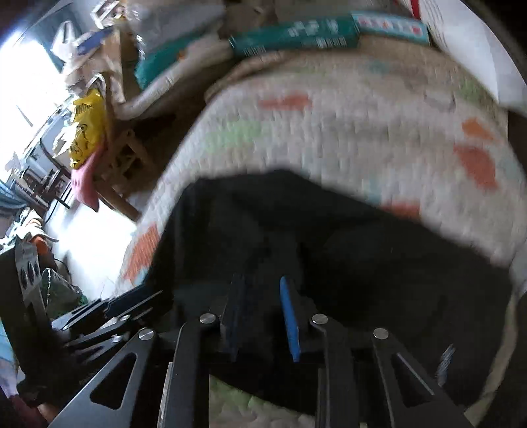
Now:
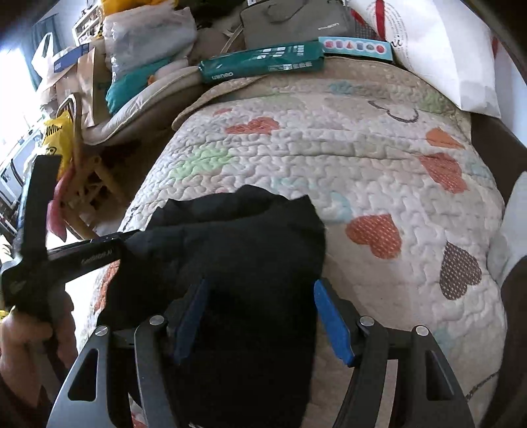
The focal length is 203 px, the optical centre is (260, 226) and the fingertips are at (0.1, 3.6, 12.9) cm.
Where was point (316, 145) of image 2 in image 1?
[349, 125]
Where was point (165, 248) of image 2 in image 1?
[198, 227]
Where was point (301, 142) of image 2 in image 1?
[335, 121]
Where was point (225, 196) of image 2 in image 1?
[257, 178]
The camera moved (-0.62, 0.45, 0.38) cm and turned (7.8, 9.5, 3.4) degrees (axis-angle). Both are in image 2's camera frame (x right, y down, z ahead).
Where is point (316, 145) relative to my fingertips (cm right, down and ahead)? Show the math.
Match in image 1: (349, 125)
Lens distortion: too large to triangulate
Depth ≈ 26.3 cm
Right of the camera ≈ 7.9 cm
Down from the camera ≈ -11.5 cm
From the fingertips = (right, down, depth) - fingertips = (7.9, -11.5, 26.3) - (0.1, 3.6, 12.9) = (7.8, -15.1, 13.4) cm
Would closing now pinch that exact spot? no
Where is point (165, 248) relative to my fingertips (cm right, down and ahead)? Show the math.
Match in image 1: (198, 227)
Lens distortion: too large to triangulate
Depth ≈ 15.1 cm
Right of the camera ≈ -7.7 cm
Down from the camera ≈ 1.8 cm
From the fingertips = (right, down, depth) - fingertips = (-7.7, 1.8, 15.1) - (0.1, 3.6, 12.9) = (-7.8, -1.8, 2.2) cm
Would closing now pinch that exact spot? no
